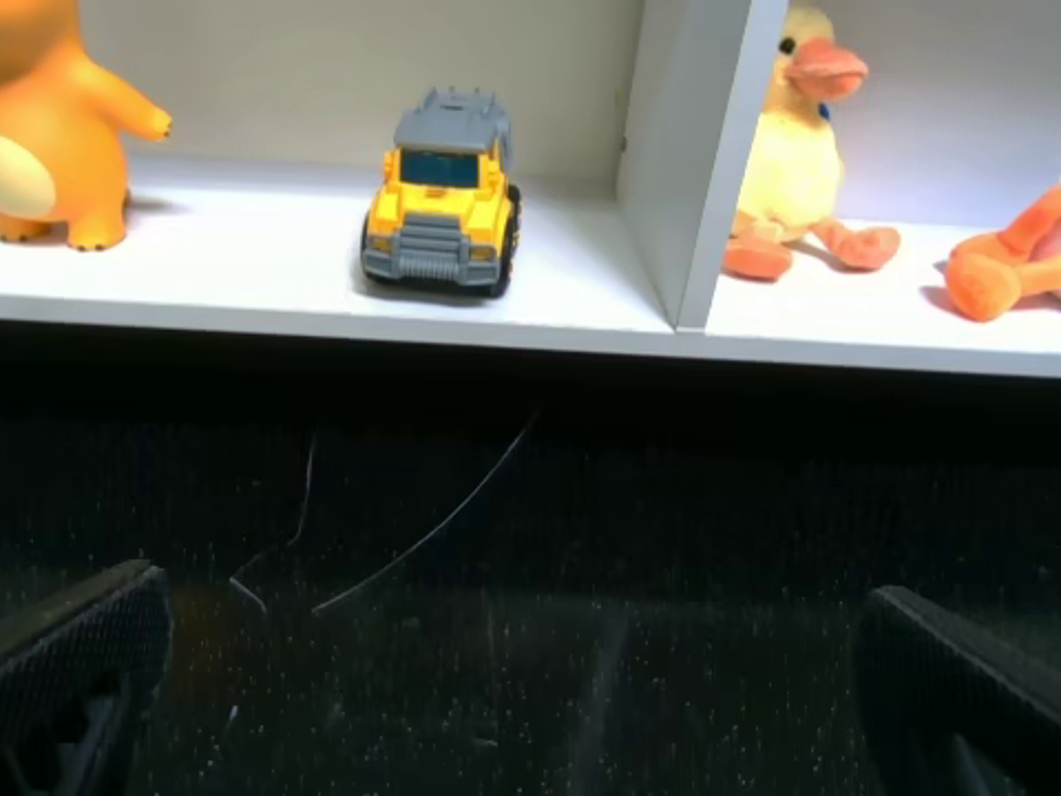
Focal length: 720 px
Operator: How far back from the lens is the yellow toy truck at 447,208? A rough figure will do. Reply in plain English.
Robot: That's 281 millimeters.
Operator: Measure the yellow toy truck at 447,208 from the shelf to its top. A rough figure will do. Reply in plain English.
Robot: I'd say 71 millimeters.
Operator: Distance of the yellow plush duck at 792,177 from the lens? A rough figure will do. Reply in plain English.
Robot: Approximately 341 millimeters.
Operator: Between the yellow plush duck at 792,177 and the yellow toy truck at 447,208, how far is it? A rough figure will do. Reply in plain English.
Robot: It's about 176 millimeters.
